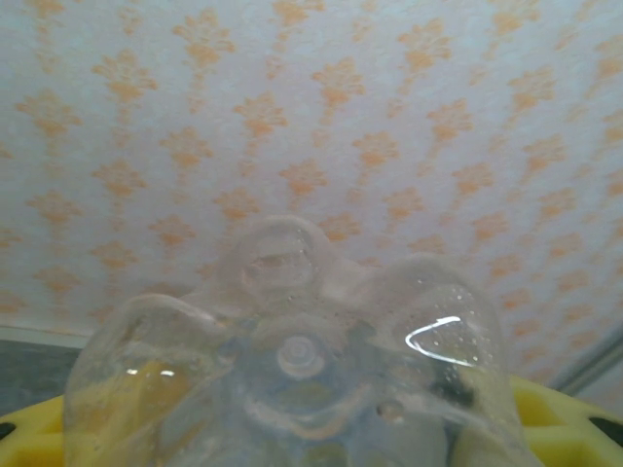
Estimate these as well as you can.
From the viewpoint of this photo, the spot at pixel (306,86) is 41.1 centimetres away.
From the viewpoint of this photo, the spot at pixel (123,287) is 55.7 centimetres away.
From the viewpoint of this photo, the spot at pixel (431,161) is 48.0 centimetres away.
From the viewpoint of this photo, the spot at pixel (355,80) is 41.2 centimetres away.
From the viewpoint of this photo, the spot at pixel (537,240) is 57.8 centimetres away.
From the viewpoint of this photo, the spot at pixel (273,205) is 49.9 centimetres away.
